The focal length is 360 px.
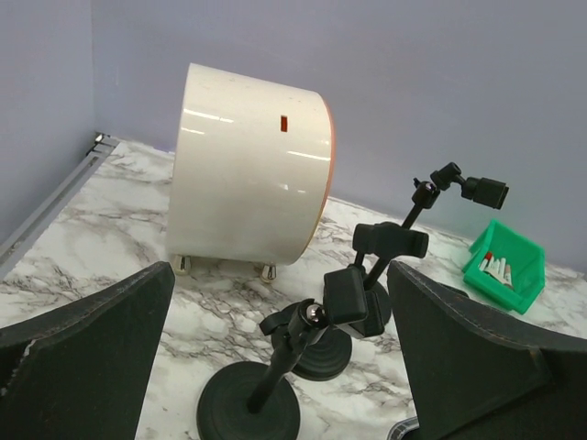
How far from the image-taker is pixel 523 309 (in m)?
0.64

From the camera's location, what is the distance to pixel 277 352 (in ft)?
0.98

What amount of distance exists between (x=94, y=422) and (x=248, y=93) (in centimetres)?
36.6

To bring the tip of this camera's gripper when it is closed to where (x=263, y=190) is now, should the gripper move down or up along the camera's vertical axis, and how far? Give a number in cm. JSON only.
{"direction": "up", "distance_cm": 5.6}

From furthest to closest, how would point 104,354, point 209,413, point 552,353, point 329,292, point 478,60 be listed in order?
point 478,60
point 209,413
point 329,292
point 104,354
point 552,353

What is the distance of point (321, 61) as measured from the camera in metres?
0.60

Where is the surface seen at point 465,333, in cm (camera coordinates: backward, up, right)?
(-8.2, -2.5, 3.9)

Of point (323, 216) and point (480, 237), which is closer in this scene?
point (323, 216)

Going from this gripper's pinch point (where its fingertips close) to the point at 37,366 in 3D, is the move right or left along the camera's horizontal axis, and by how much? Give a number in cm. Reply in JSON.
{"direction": "left", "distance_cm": 4.5}

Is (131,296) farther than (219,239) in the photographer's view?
No

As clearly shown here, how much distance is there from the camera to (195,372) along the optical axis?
40.5cm

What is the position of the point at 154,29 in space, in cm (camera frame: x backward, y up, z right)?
(-58.1, 31.8, -23.2)

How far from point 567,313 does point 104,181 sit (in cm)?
92.7

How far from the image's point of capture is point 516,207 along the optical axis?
2.573 ft

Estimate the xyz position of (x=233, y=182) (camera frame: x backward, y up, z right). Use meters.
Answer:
(-0.377, 0.044, -0.066)

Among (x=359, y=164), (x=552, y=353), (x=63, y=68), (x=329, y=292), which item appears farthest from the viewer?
(x=359, y=164)

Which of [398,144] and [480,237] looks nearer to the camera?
[398,144]

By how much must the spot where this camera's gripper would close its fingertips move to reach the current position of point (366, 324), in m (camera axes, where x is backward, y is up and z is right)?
(-0.128, -0.059, 0.061)

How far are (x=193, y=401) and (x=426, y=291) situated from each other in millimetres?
355

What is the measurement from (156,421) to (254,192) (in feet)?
0.83

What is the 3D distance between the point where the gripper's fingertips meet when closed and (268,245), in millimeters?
291

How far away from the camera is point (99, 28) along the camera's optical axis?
58.1cm

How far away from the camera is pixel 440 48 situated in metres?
0.58

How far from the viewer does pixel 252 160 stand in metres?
0.38

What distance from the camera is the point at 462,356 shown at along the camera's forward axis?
83mm

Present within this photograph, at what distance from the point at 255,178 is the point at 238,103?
0.274 feet

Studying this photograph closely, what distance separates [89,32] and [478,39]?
2.061 feet
